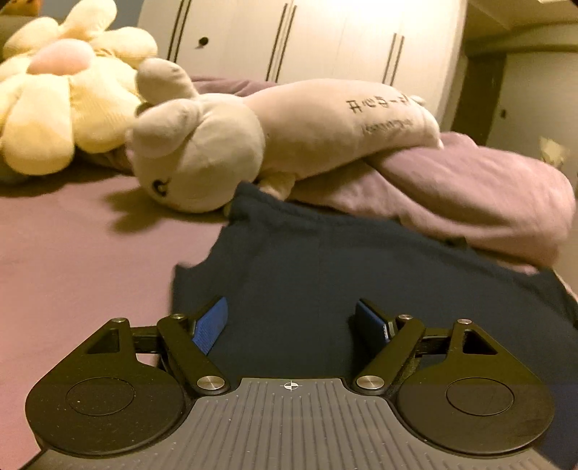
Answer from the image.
**Any long beige plush animal in view?**
yes

